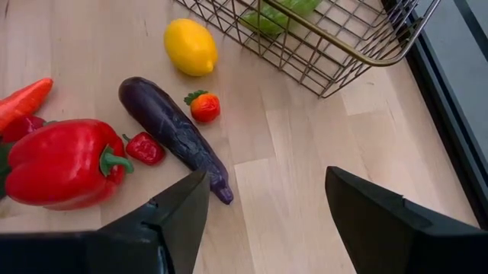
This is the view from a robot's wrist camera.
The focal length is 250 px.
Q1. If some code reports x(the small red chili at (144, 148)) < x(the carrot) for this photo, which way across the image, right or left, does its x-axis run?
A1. left

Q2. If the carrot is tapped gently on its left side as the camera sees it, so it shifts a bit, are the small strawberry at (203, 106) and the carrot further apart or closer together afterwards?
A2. closer together

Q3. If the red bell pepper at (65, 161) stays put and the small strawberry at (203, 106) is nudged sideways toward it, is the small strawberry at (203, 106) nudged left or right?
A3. left

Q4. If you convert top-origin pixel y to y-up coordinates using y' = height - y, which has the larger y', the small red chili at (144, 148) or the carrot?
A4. the carrot

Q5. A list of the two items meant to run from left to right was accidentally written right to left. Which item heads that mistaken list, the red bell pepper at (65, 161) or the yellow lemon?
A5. the yellow lemon

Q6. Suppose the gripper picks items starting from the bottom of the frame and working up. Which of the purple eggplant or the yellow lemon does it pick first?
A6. the purple eggplant

